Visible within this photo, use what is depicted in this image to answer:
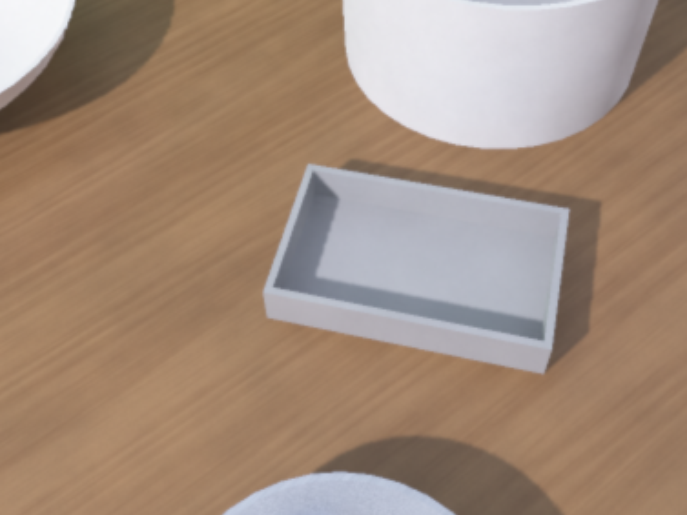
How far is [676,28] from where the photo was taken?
0.539 metres

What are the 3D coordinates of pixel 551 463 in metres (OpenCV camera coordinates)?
(0.086, 0.085, 0.389)

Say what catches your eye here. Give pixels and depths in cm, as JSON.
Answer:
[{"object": "tray", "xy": [421, 266], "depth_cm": 44.3}]

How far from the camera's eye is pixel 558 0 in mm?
549

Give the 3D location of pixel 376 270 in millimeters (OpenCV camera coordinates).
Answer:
(16, 6, 442)

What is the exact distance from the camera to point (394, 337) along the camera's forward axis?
41.8cm

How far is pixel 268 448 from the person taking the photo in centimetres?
39.4

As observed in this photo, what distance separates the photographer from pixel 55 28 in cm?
51.2

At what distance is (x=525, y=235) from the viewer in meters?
0.452

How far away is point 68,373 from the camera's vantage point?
416 mm

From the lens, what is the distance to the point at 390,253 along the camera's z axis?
447 millimetres
